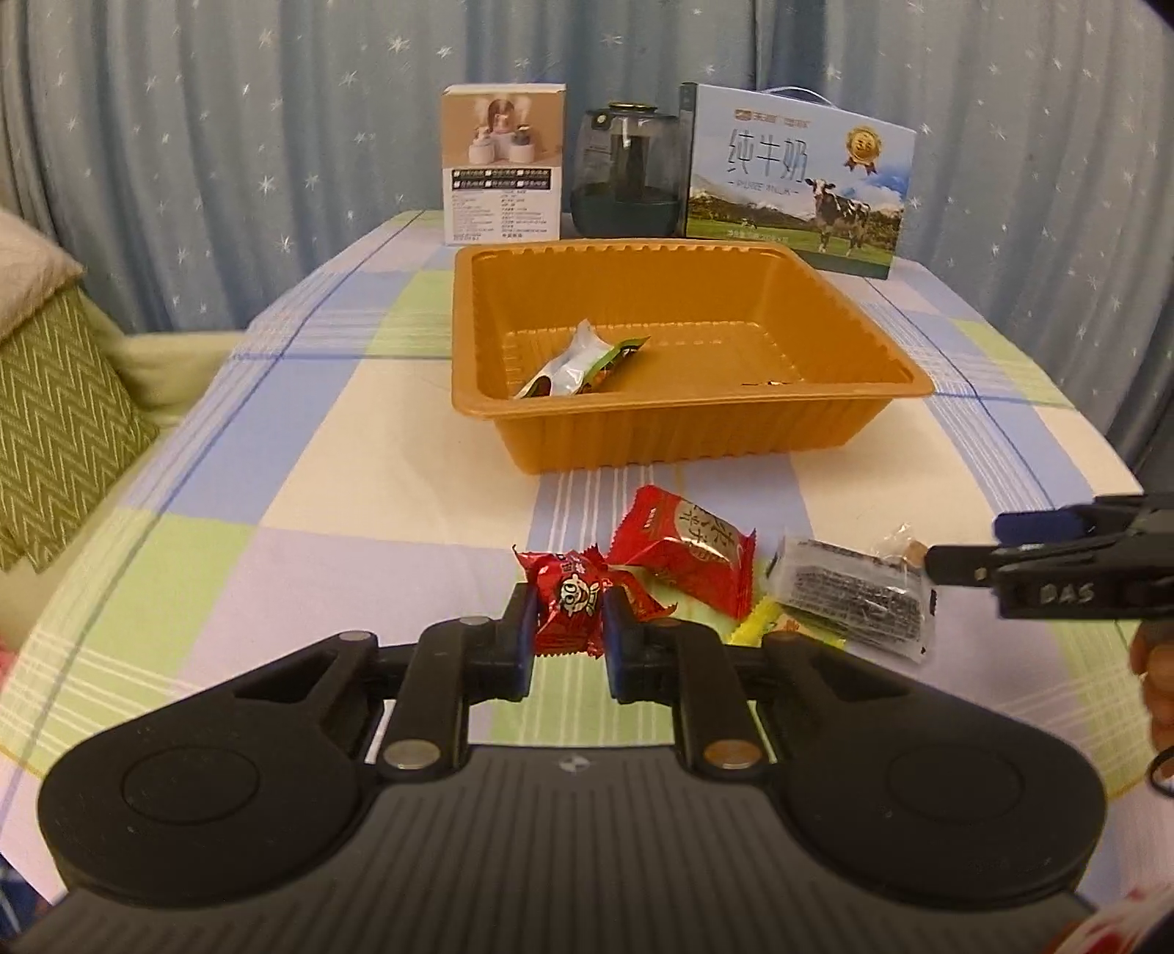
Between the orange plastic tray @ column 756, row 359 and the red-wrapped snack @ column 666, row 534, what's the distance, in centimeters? 23.0cm.
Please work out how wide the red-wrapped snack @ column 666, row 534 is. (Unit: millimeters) 35mm.
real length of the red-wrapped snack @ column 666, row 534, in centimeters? 6.4cm.
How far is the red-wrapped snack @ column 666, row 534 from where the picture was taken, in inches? 8.8in.
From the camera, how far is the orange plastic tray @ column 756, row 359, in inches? 15.7in.
